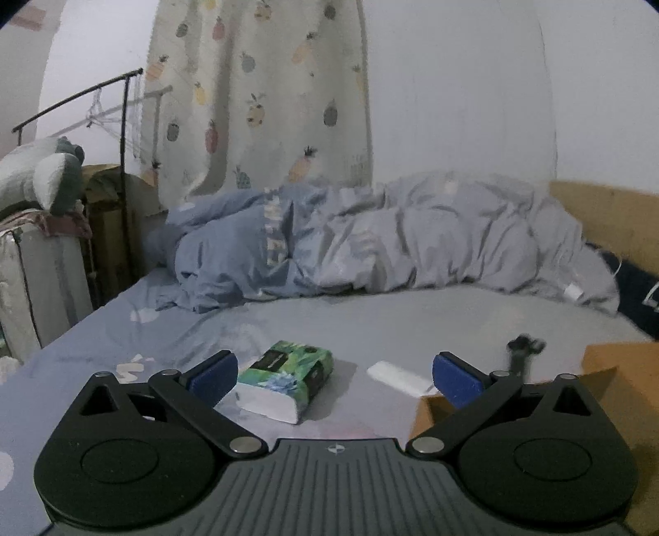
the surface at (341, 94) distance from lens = 1.110 meters
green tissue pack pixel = (286, 379)
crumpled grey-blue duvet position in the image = (371, 239)
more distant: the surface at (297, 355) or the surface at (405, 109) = The surface at (405, 109)
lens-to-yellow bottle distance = Not found
